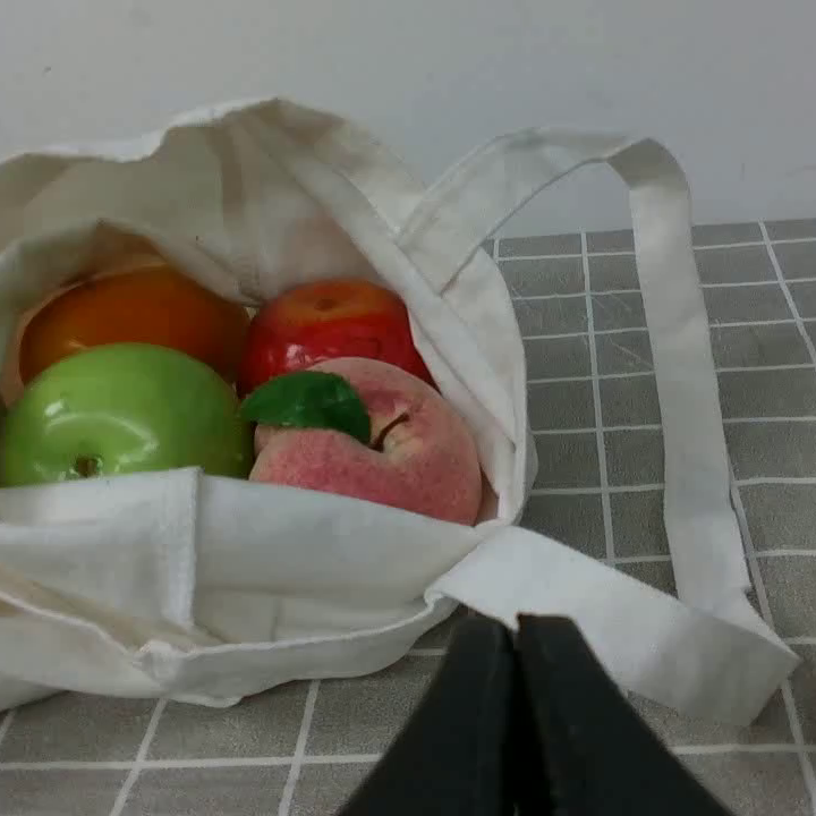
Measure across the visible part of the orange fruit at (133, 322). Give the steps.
True size ≈ 6.9 cm
Opposite edges: (28, 324), (248, 321)
Size in the image = √((248 − 28)² + (324 − 321)²) = 220 px
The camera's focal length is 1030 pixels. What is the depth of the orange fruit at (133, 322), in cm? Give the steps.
Distance = focal length × true size ÷ size in the image = 1030 × 6.9 ÷ 220 = 32.3 cm
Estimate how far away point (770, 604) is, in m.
0.32
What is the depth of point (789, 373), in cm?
41.4
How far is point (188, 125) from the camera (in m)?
0.28
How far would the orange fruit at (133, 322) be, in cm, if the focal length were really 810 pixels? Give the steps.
Distance = focal length × true size ÷ size in the image = 810 × 6.9 ÷ 220 = 25.4 cm
